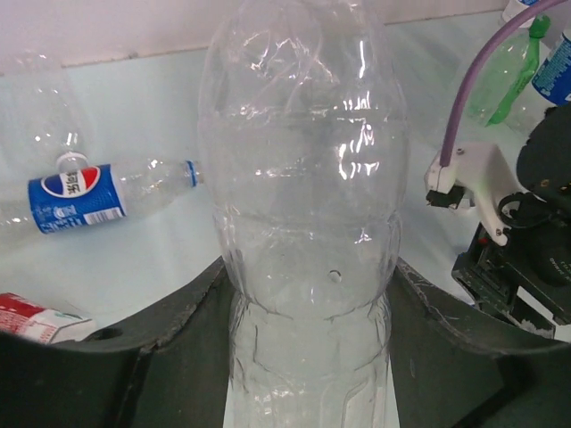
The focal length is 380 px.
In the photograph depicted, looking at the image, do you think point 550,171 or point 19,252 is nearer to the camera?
point 550,171

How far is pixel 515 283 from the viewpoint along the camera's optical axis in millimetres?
266

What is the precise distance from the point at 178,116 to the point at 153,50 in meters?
0.17

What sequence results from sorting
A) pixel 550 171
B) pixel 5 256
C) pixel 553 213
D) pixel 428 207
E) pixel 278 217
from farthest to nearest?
1. pixel 428 207
2. pixel 5 256
3. pixel 553 213
4. pixel 550 171
5. pixel 278 217

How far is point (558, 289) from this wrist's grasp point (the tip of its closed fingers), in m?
0.22

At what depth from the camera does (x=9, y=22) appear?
54.3cm

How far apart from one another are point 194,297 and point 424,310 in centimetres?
5.8

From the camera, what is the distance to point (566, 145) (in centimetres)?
18.0

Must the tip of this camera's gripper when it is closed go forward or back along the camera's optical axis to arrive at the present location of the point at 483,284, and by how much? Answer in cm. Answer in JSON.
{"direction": "forward", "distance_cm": 11.7}

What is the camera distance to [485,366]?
0.06 metres

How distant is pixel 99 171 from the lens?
414 mm

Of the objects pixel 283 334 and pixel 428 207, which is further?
pixel 428 207

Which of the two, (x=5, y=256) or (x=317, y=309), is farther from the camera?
(x=5, y=256)

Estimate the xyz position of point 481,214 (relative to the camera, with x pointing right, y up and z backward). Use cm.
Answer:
(13.8, 0.0, -25.7)

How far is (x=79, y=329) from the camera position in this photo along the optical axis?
1.101 ft

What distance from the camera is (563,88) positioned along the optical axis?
483 mm

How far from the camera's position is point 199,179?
45.9 cm

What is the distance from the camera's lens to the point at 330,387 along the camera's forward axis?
101 millimetres

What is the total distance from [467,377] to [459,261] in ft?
0.79

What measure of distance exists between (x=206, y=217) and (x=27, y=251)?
179 mm

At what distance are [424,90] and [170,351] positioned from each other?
24.95 inches

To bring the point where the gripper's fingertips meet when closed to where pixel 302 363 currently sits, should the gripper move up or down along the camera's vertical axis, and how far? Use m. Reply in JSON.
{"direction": "down", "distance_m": 0.020}

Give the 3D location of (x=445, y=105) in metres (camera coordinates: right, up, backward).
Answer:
(0.256, 0.173, -0.590)

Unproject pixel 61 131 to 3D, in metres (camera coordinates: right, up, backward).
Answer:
(-0.276, 0.102, -0.499)

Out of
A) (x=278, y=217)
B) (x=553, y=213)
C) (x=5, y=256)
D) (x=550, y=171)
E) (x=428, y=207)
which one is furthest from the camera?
(x=428, y=207)

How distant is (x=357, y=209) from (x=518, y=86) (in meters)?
0.54

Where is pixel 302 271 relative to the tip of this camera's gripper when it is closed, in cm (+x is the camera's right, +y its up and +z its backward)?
(-0.8, 0.4, 5.7)
